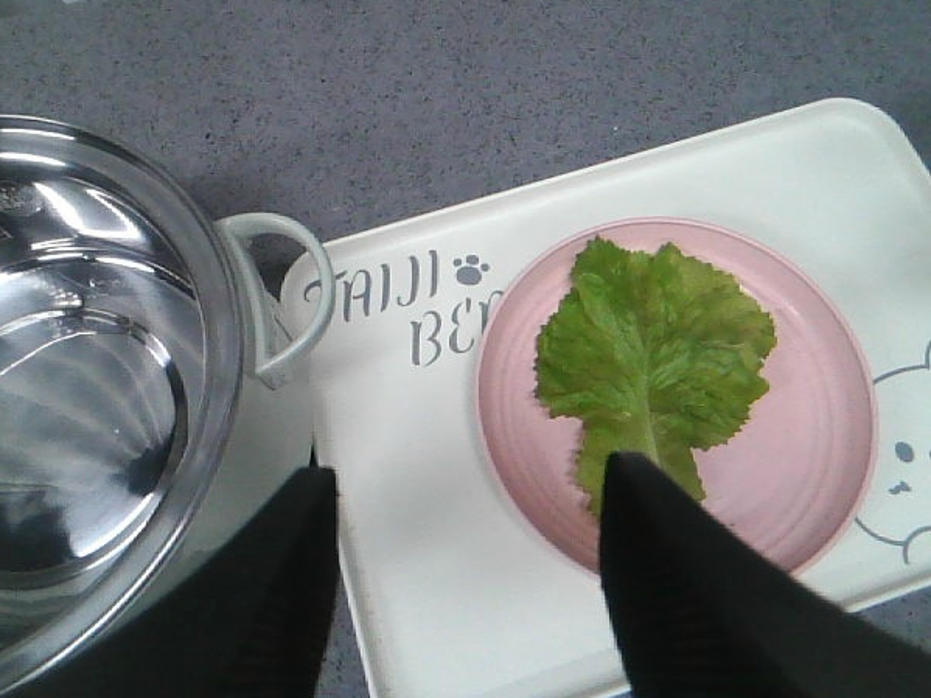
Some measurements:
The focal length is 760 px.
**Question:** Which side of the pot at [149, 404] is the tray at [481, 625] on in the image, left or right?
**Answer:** right

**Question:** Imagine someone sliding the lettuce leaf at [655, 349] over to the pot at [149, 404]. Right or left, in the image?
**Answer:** left

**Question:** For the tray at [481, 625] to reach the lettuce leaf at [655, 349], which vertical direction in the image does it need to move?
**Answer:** up

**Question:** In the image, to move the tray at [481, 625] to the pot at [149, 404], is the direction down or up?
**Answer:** up

